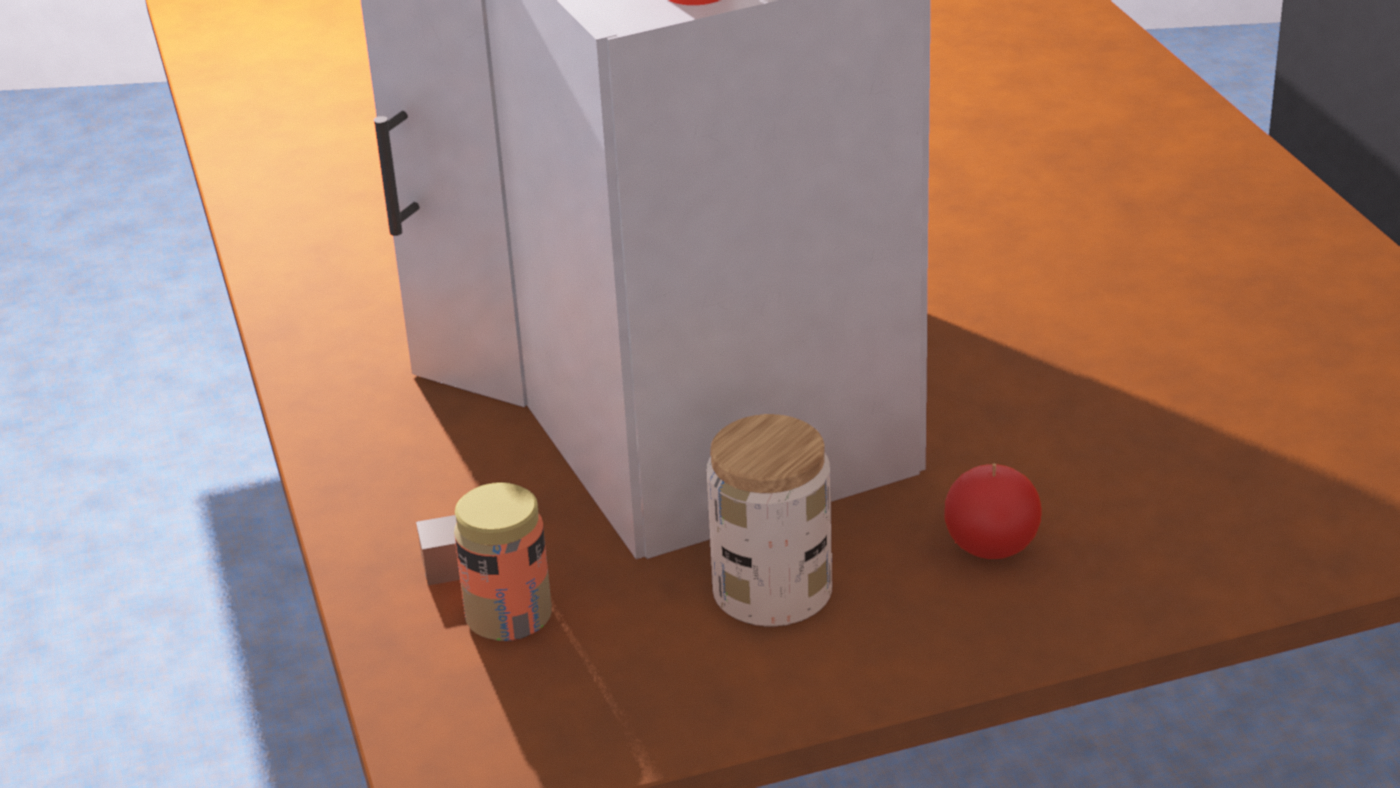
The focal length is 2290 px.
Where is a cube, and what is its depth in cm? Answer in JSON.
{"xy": [438, 549], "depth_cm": 174.9}
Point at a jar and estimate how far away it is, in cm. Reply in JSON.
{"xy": [770, 520], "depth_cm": 164.3}
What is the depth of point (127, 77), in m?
4.418
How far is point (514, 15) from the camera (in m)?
1.696
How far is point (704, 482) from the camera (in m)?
1.767
